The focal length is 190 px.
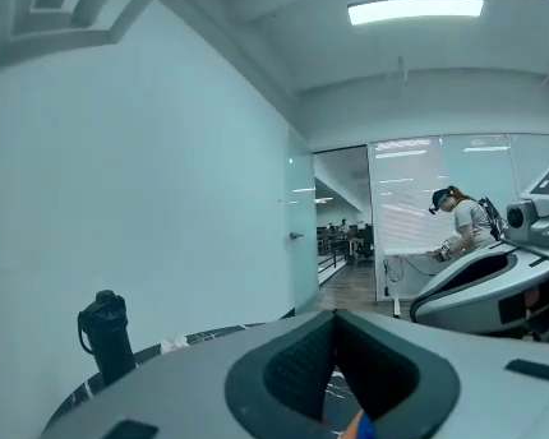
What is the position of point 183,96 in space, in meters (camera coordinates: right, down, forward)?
(-0.638, -0.784, 1.142)

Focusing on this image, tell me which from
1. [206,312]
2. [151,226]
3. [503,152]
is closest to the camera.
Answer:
[151,226]

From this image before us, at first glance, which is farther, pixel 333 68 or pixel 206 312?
pixel 333 68

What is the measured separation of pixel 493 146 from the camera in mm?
1478

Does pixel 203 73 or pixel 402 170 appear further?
pixel 402 170

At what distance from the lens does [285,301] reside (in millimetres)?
1936

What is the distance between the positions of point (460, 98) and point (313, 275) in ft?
11.162

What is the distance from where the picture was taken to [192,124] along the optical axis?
121.1 centimetres

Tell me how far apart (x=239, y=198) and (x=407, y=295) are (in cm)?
220.4

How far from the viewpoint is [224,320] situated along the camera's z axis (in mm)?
1312

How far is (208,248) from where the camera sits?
1289 millimetres

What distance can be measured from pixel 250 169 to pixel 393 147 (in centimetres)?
209.6

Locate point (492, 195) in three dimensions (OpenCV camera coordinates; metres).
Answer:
(2.915, -0.311, 1.546)

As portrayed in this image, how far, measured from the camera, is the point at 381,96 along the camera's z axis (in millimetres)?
2272

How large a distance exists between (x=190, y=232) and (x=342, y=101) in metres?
2.841

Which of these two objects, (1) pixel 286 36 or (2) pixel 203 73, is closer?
(2) pixel 203 73

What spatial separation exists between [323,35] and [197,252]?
270.1 cm

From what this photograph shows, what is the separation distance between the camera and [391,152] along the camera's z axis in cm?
234.0

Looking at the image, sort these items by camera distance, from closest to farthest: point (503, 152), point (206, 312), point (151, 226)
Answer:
1. point (151, 226)
2. point (206, 312)
3. point (503, 152)

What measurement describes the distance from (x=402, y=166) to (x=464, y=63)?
1899mm

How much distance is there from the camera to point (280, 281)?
1.918m

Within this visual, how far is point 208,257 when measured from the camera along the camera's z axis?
4.203 feet

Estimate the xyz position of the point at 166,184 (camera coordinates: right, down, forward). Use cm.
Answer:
(-61.1, -18.8, 106.6)
